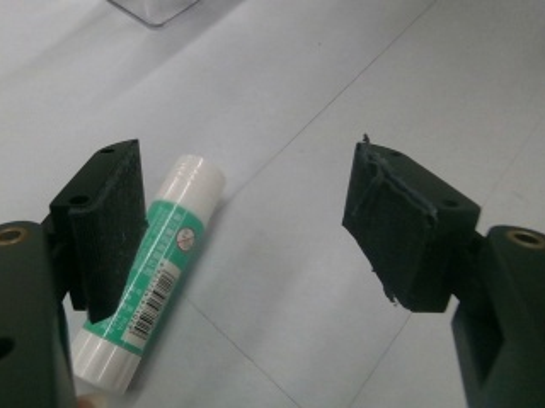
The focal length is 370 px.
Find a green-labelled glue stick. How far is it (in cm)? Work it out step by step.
Position in the image: (145, 276)
Endpoints: (92, 381), (205, 160)
Apparent size = √((205 - 92)² + (381 - 160)²) = 248 px
Real size ≈ 9.5 cm
Distance = focal length · real size / apparent size = 370 · 9.5 / 248 = 14.2 cm
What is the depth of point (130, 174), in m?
0.095
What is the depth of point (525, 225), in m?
0.171
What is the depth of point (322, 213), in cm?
17.6
